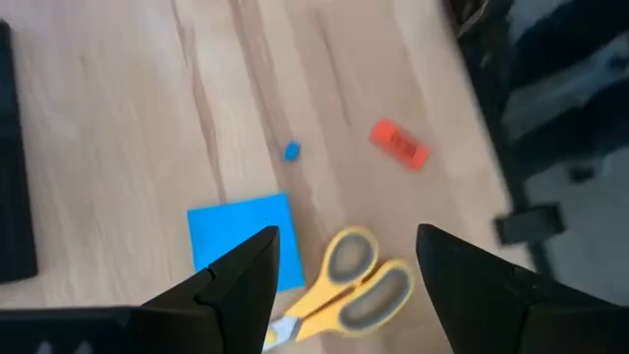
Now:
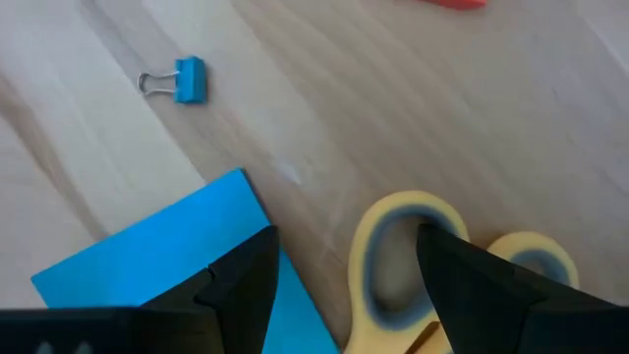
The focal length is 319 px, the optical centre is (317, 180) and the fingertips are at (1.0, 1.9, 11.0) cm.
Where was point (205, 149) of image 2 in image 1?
[285, 180]
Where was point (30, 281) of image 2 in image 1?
[186, 212]
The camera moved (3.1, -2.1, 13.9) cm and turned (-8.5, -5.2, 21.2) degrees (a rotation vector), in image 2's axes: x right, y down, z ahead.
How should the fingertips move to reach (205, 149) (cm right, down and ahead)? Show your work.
Same point in image 1: (285, 180)
Lens distortion: small
With the camera's turn undone = (285, 180) rotated by (8.5, 5.2, -21.2) degrees = (307, 140)
Disparity in x = 307 - 205 = 102 px
Pixels from centre = 307 - 317 = -10 px
Depth = (focal length * move right - pixels from centre * move ahead) / disparity = (319 * 3.1 - (-10) * 13.9) / 102 = (988.9 - (-139)) / 102 = 1127.9 / 102 = 11.1 cm
Right of the camera = (x - centre x) * depth / focal length = (205 - 317) * 11.1 / 319 = -3.9 cm
Down from the camera = (y - centre y) * depth / focal length = (149 - 180) * 11.1 / 319 = -1.1 cm
Offset = (right, down, depth) - fingertips = (-3.9, -1.1, 11.1) - (1.0, 1.9, 11.0) = (-4.9, -3.0, 0.1) cm
Between the fingers? no
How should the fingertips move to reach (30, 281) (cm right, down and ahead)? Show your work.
Same point in image 1: (186, 212)
Lens distortion: small
With the camera's turn undone = (186, 212) rotated by (8.5, 5.2, -21.2) degrees = (231, 203)
Disparity in x = 231 - 30 = 201 px
Pixels from centre = 231 - 317 = -86 px
Depth = (focal length * move right - pixels from centre * move ahead) / disparity = (319 * 3.1 - (-86) * 13.9) / 201 = (988.9 - (-1195.4)) / 201 = 2184.3 / 201 = 10.9 cm
Right of the camera = (x - centre x) * depth / focal length = (30 - 317) * 10.9 / 319 = -9.8 cm
Down from the camera = (y - centre y) * depth / focal length = (281 - 180) * 10.9 / 319 = 3.5 cm
Offset = (right, down, depth) - fingertips = (-9.8, 3.5, 10.9) - (1.0, 1.9, 11.0) = (-10.8, 1.6, -0.1) cm
Between the fingers? no
